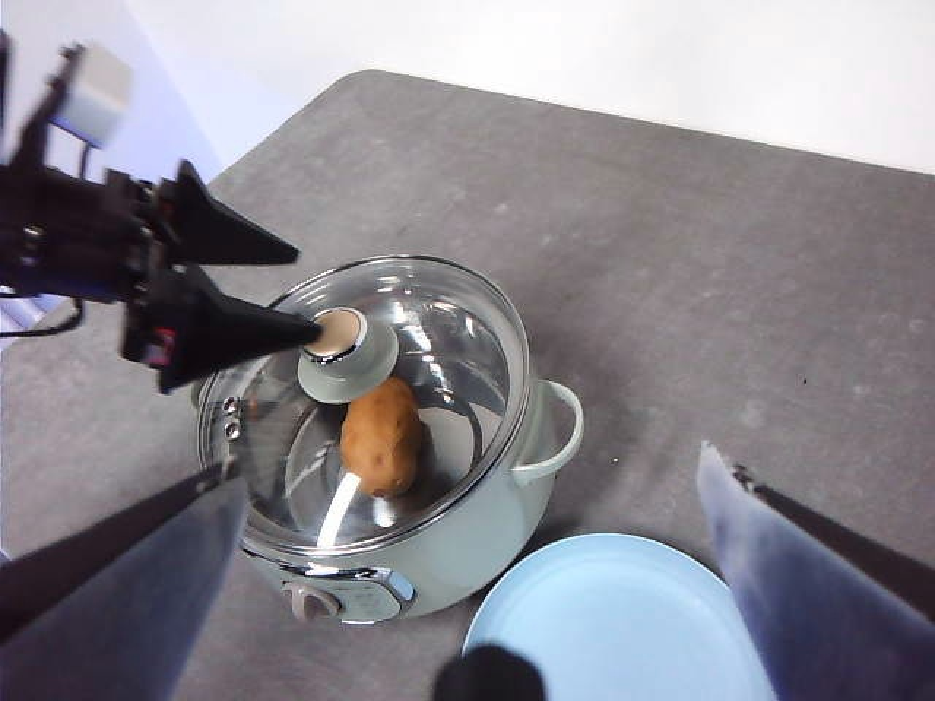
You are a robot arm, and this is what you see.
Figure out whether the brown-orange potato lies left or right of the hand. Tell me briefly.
My answer: left.
